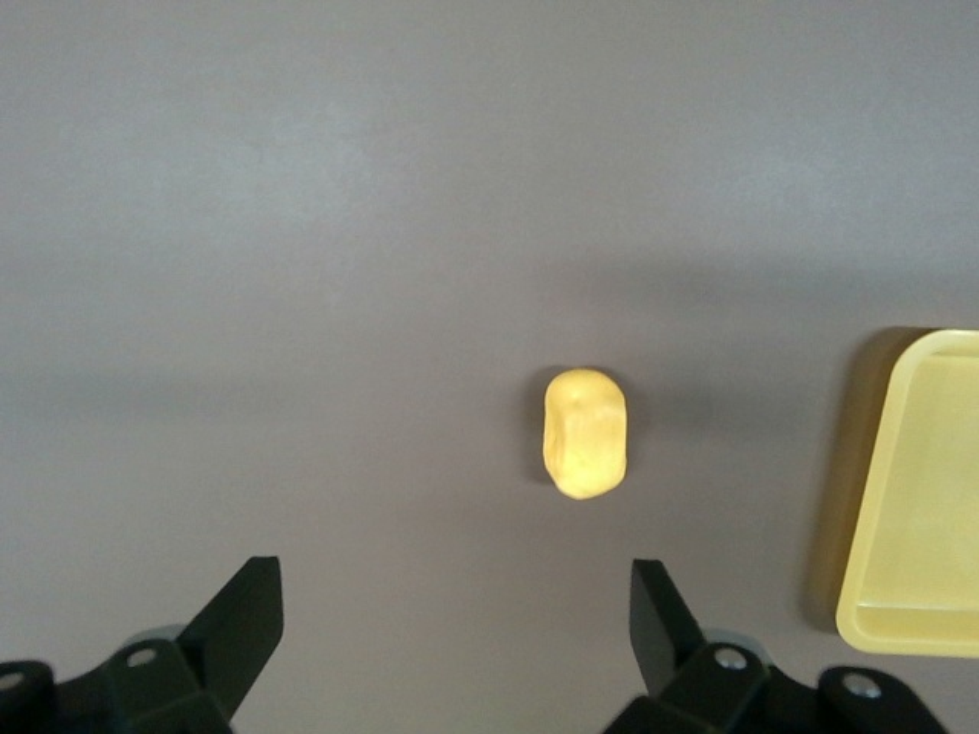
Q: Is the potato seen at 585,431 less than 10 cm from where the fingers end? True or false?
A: false
